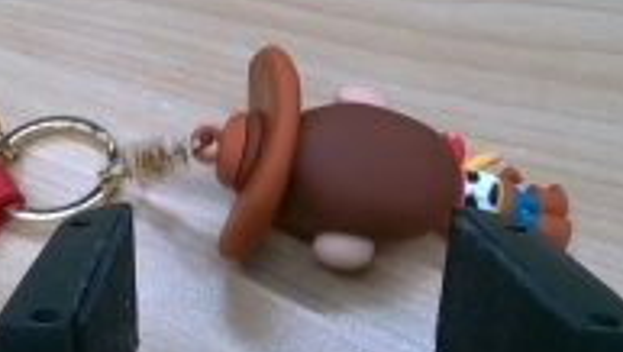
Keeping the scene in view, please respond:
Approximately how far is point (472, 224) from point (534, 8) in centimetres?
11.4

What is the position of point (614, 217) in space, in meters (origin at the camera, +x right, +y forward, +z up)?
(0.063, 0.155, -0.009)

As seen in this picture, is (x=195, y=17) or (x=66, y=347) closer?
(x=66, y=347)

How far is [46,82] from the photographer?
169 mm

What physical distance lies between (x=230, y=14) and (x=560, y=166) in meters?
0.089

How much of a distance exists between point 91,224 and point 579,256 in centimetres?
10.0

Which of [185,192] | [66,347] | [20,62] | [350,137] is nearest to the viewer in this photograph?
[66,347]

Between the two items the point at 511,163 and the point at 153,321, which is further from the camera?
the point at 511,163

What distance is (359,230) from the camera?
133 millimetres

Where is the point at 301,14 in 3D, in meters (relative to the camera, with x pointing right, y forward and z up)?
(-0.003, 0.188, 0.042)

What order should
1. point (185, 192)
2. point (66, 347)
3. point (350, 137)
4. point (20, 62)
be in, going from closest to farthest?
point (66, 347) < point (350, 137) < point (185, 192) < point (20, 62)

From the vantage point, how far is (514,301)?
3.34 inches

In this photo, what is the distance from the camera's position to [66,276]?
0.079m

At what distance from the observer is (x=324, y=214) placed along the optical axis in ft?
0.430

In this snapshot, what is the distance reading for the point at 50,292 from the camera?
7.5 centimetres

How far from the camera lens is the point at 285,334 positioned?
13.2 centimetres

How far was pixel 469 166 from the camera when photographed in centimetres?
15.4

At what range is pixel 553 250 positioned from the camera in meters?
0.091

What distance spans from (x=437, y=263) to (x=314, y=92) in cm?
5.3

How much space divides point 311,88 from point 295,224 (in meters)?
0.047

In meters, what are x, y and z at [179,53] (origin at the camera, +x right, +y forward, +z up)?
(-0.034, 0.177, 0.031)

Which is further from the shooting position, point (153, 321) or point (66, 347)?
point (153, 321)

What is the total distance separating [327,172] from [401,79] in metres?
0.056
